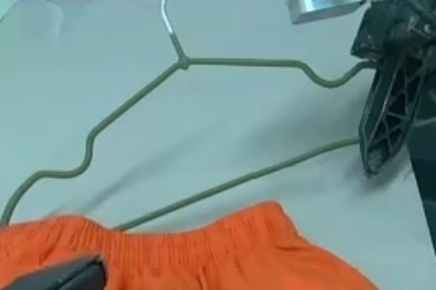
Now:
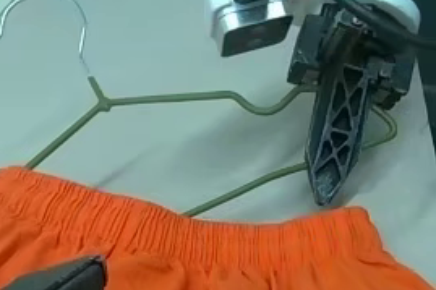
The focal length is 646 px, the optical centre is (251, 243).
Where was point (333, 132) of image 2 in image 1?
moved
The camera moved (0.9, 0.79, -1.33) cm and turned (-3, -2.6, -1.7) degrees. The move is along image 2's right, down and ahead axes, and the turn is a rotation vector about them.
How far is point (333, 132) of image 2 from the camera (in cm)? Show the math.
In image 1: it moved, so can't triangulate
Estimated depth ≈ 36.4 cm
